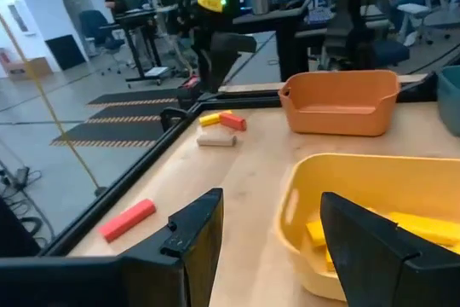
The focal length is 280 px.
Input: The red block located at column 131, row 217 gets reached by a sideways scan starting at the image centre if the scan goes which way, left or right?
Output: Left.
Input: Looking from the camera, where would a wedge on the red block located at column 131, row 217 stop it from drifting sideways into the yellow block located at column 444, row 233, right or left?
Output: Right.
Input: If arms enter from the left and right edges of the photo and the nearer arm always does the grasp, should the left arm take the yellow block located at column 444, row 233?
Output: No.
Input: In photo terms, if a rope tied to the orange tray located at column 338, row 102 is pulled rightwards, does the orange tray located at column 338, row 102 move away from the centre or toward the centre?
Output: Away from the centre.
